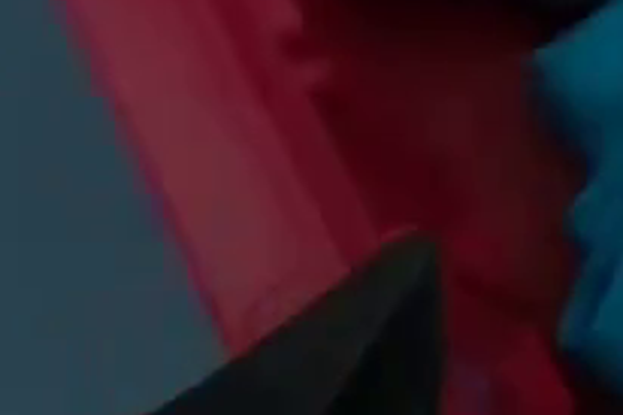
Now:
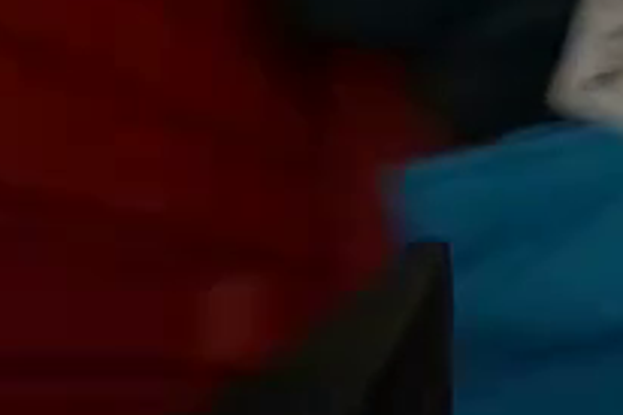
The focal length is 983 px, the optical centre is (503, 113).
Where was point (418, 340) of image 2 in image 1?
on the gripper
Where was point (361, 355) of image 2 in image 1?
on the gripper
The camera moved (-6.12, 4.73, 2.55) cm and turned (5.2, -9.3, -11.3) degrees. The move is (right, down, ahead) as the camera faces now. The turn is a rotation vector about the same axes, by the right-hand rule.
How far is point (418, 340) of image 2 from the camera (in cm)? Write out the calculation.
Same point in image 1: it moves with the camera, so can't triangulate
Depth ≈ 8.6 cm
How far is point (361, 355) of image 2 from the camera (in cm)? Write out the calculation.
Same point in image 1: it moves with the camera, so can't triangulate
Depth ≈ 7.6 cm
